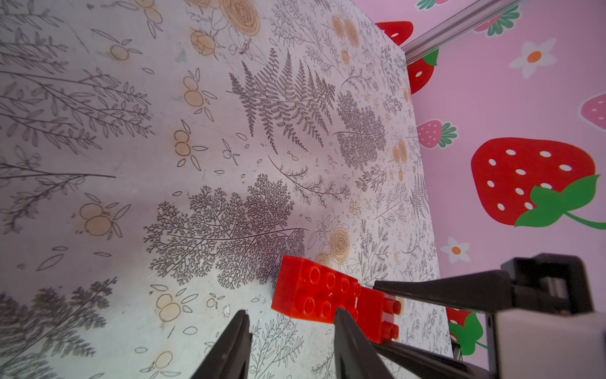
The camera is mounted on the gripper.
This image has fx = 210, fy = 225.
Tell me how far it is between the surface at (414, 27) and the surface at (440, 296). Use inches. 23.2
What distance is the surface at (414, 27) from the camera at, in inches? 19.4
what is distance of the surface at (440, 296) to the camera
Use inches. 5.2
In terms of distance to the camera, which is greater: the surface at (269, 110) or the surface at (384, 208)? surface at (384, 208)
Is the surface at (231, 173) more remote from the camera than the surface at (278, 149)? no
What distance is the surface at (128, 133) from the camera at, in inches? 4.9
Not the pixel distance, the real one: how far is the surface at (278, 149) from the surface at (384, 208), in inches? 8.7
